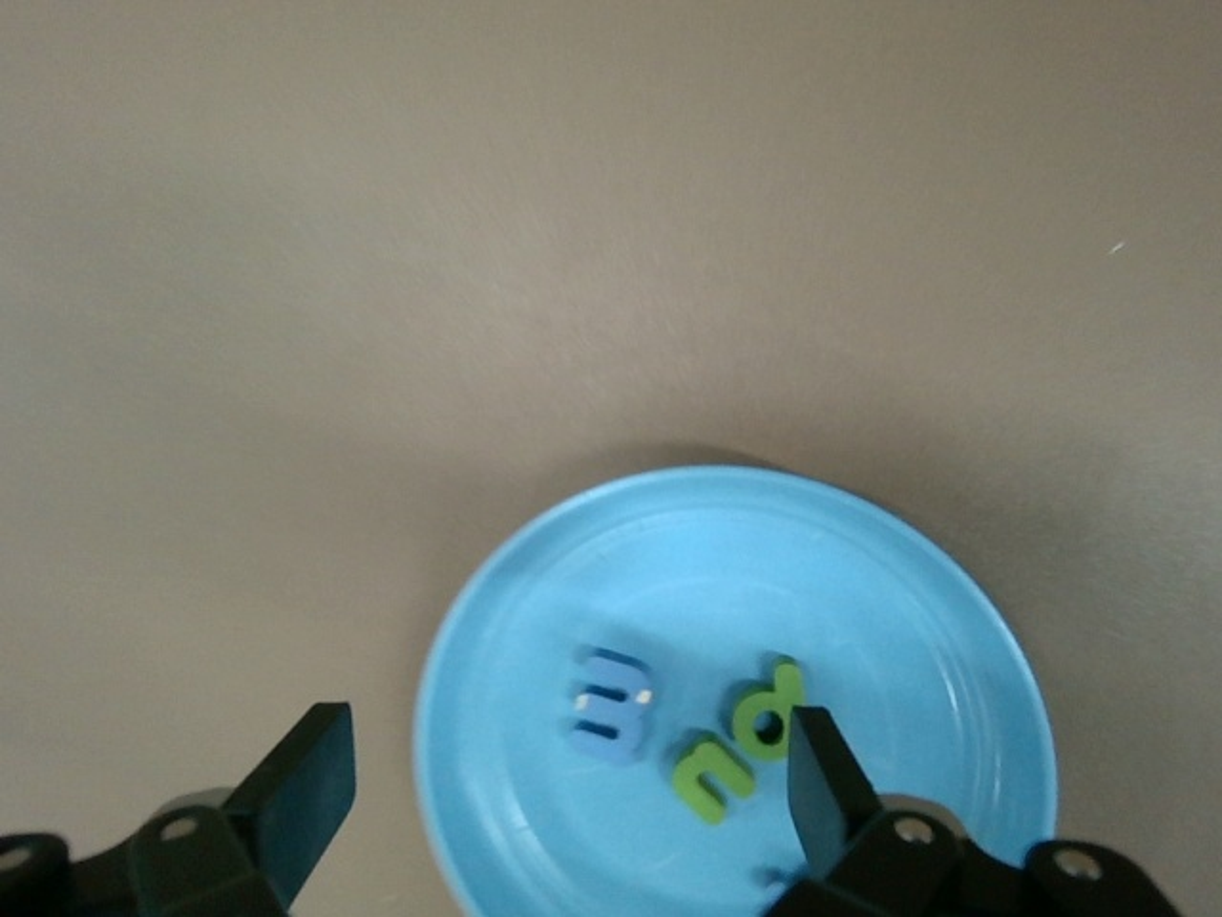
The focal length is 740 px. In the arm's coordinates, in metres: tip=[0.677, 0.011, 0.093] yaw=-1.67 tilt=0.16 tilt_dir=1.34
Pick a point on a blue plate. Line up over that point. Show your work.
Blue plate: pixel (930, 619)
Where the gripper would land: (627, 632)
Error right in the picture ≈ 0.096 m
Error up in the picture ≈ 0.009 m
Picture right, in the arm's axes = (cos(yaw), sin(yaw)) = (cos(-1.67), sin(-1.67)) = (-0.099, -0.995)
Picture up, in the arm's axes = (-sin(yaw), cos(yaw)) = (0.995, -0.099)
Move = error right × picture right + error up × picture up = 0.096 × (-0.099, -0.995) + 0.009 × (0.995, -0.099) = (-0.001, -0.096) m
Target = tip + move = (0.677, 0.011) + (-0.001, -0.096) = (0.676, -0.085) m
Distance to move = √((-0.001)² + (-0.096)²) = 0.096 m
Lined up to begin with (within 0.02 m)? 0.096 ≥ 0.02, so no
